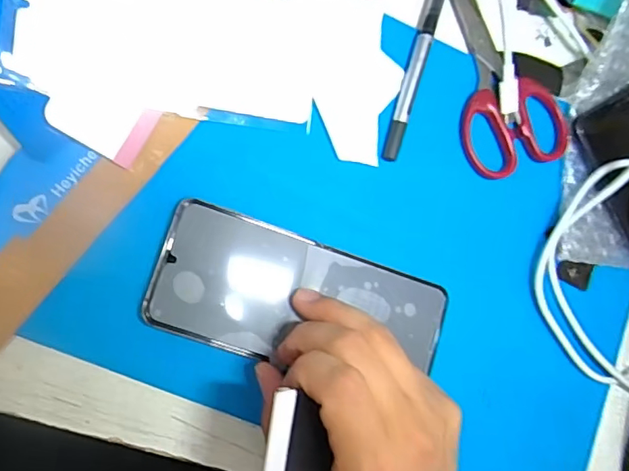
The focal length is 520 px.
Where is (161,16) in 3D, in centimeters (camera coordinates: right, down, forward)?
(-7.9, -11.3, 25.8)

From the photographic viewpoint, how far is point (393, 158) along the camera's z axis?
0.313 meters

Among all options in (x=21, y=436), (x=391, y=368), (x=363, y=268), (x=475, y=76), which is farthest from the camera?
(x=21, y=436)

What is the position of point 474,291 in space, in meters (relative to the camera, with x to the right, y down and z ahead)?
(0.101, 0.035, 0.351)

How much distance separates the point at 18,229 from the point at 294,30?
0.185m

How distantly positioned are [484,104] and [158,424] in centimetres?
26.2

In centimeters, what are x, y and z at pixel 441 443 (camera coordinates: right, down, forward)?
(5.5, 9.3, 24.7)

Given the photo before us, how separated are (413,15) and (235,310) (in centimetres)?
21.0

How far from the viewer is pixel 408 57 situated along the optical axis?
0.322 meters

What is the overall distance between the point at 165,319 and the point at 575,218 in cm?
24.2

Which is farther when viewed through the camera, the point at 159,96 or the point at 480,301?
the point at 480,301

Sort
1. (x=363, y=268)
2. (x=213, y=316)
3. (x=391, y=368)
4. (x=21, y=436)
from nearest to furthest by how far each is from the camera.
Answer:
(x=391, y=368) → (x=213, y=316) → (x=363, y=268) → (x=21, y=436)

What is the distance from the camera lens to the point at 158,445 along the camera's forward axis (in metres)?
0.272

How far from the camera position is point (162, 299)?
266 millimetres

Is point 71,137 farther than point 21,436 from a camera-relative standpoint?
No

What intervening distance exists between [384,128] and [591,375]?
19.4 centimetres

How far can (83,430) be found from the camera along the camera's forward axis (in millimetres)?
263

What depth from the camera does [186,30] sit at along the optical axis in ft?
0.868

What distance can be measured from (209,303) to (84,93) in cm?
12.6

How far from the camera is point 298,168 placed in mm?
307

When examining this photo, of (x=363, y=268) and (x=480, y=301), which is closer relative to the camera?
(x=363, y=268)

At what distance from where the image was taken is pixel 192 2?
0.262 meters

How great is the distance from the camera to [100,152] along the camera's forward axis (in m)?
0.262
